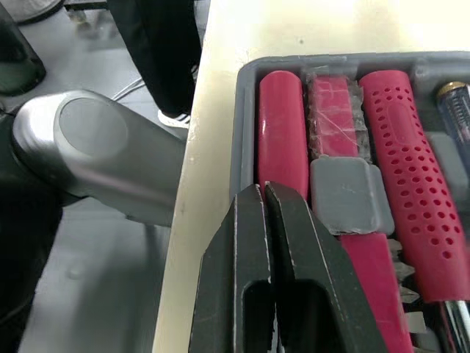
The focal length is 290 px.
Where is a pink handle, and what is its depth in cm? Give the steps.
Pixel: (283, 158)
Edges: (258, 134), (305, 134)
Span in pixels = 305 - 258 = 47 px
Real span ≈ 1.9 cm
Distance from the camera = focal length × real span / span in pixels = 290 × 1.9 / 47 = 11.7 cm
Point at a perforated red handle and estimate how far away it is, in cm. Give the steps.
Pixel: (428, 227)
Edges: (387, 197), (443, 178)
Span in pixels = √((443 - 387)² + (197 - 178)²) = 59 px
Real span ≈ 2.1 cm
Distance from the camera = focal length × real span / span in pixels = 290 × 2.1 / 59 = 10.3 cm
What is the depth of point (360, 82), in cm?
13.4
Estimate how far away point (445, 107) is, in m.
0.125
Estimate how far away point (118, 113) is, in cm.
25.9
